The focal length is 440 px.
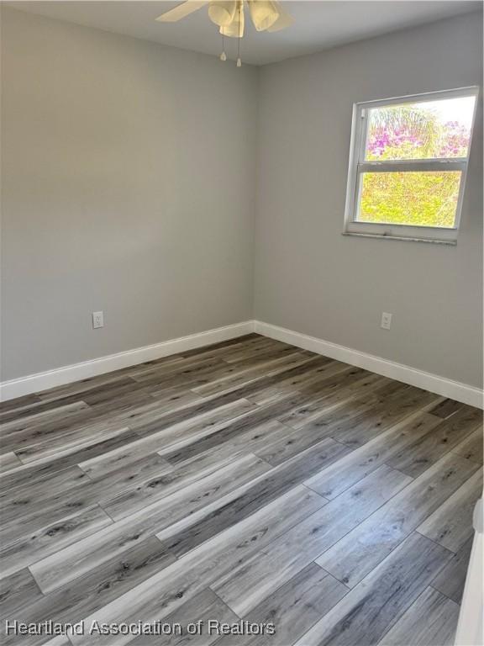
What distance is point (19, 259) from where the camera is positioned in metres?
2.80

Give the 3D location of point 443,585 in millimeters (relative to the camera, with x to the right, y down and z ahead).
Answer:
(736, 957, 1622)

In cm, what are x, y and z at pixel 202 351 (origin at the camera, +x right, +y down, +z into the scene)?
(-35, 25, 388)

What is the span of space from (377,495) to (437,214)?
6.08 feet

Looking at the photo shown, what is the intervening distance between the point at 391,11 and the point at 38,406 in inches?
124

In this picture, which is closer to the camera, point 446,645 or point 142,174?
point 446,645

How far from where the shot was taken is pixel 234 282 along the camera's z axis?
4.12 m

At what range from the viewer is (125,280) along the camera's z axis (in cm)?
335

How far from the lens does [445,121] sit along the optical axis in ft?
9.18

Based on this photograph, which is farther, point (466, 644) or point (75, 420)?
point (75, 420)

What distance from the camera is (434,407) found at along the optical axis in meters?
2.91

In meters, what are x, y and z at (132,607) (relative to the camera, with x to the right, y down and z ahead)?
(-0.37, 0.97, 1.51)

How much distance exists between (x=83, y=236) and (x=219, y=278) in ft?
4.26

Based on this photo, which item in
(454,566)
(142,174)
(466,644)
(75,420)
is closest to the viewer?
(466,644)

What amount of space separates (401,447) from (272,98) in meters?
2.94

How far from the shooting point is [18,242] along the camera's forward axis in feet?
9.12

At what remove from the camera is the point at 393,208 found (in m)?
3.16

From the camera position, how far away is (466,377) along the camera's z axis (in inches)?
115

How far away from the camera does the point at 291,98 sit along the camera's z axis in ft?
11.8

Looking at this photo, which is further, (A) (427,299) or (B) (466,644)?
(A) (427,299)

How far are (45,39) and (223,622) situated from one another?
314 cm

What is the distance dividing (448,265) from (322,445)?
4.71ft

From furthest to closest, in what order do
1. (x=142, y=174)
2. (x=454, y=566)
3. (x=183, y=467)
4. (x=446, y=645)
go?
(x=142, y=174)
(x=183, y=467)
(x=454, y=566)
(x=446, y=645)
